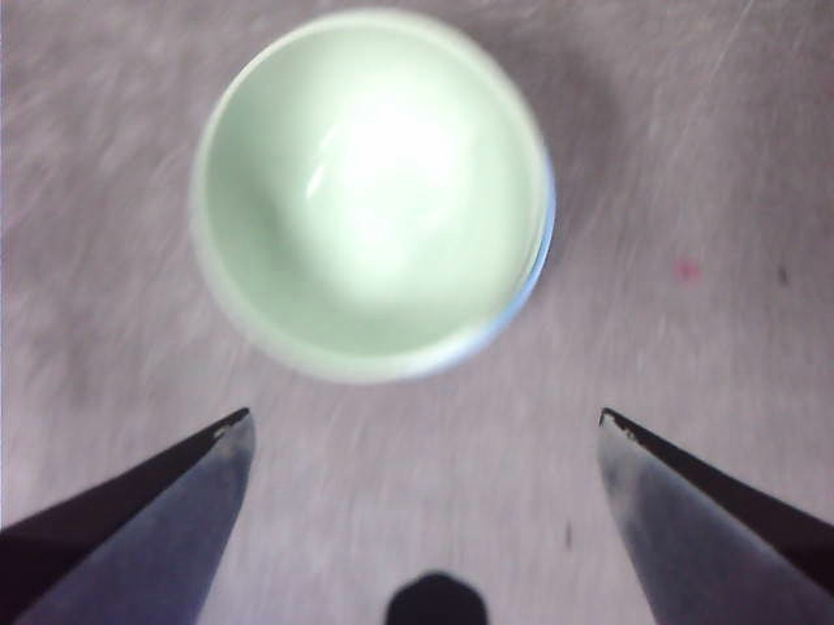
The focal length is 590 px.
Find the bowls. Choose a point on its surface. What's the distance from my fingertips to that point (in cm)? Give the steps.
Where the fingertips would meet: pixel (426, 424), depth ≈ 13.4 cm
Bowls: pixel (372, 194), depth ≈ 30.3 cm
Forward = object depth - fingertip depth = 30.3 - 13.4 = 16.9 cm
Right of the fingertips ≈ -2.8 cm
Down from the fingertips ≈ -8.6 cm
Straight-line distance = sqrt(forward^2 + right^2 + down^2) = sqrt(16.9^2 + (-2.8)^2 + (-8.6)^2) = 19.2 cm
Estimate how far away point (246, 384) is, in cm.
32.5
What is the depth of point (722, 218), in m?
0.254
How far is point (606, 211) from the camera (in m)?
0.271
